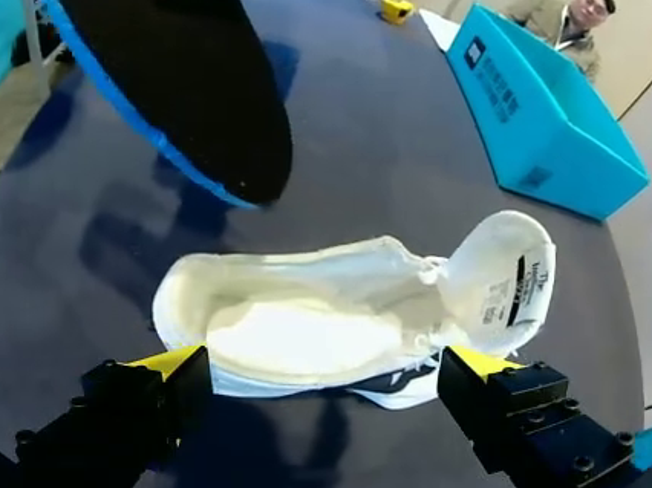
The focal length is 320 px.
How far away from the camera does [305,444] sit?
0.210 meters

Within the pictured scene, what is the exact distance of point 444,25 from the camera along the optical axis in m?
0.657

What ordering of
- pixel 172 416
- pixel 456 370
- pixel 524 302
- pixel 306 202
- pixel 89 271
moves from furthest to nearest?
pixel 306 202 > pixel 89 271 > pixel 524 302 > pixel 456 370 > pixel 172 416

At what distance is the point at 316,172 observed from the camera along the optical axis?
32.6cm

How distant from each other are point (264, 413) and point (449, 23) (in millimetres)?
936

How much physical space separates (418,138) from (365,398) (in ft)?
1.043

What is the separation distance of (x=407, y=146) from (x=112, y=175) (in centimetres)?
34.0

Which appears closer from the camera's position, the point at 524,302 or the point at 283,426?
the point at 524,302

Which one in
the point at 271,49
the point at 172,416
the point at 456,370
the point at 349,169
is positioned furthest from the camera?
the point at 271,49

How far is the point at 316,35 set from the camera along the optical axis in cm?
46.7

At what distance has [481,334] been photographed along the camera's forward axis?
0.149 meters

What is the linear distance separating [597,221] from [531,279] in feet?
1.758

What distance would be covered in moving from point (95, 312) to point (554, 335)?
1.568 feet

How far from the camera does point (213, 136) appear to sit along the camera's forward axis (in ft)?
0.283

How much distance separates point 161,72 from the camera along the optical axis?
0.217 feet

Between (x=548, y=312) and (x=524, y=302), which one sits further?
(x=548, y=312)

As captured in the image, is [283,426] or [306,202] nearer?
[283,426]

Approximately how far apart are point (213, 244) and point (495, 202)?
0.339 metres

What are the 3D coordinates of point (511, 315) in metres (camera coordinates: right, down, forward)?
(0.086, 0.034, 0.129)

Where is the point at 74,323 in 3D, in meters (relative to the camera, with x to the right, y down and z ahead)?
(-0.207, 0.068, 0.200)

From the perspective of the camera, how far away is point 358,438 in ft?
0.723

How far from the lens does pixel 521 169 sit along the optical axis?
0.358 meters

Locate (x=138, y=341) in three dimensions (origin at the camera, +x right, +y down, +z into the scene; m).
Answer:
(-0.145, 0.077, 0.212)
